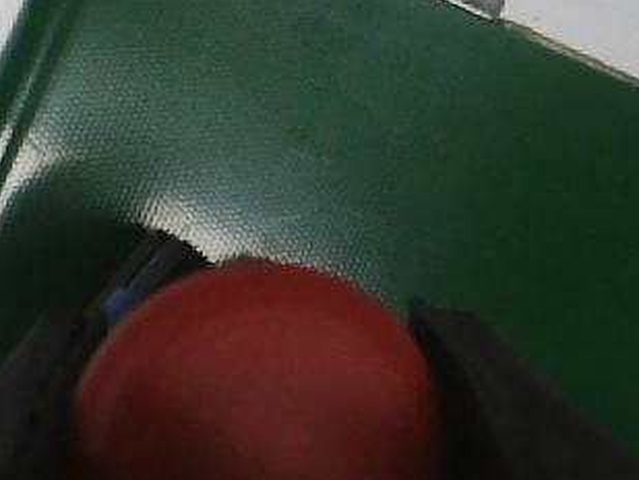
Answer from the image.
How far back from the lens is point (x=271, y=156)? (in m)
0.179
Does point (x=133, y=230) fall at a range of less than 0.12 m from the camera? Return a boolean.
false
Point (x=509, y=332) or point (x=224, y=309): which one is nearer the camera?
point (x=224, y=309)
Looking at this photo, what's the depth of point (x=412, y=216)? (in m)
0.185
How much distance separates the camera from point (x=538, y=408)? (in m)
0.092
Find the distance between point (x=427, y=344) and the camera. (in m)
0.111
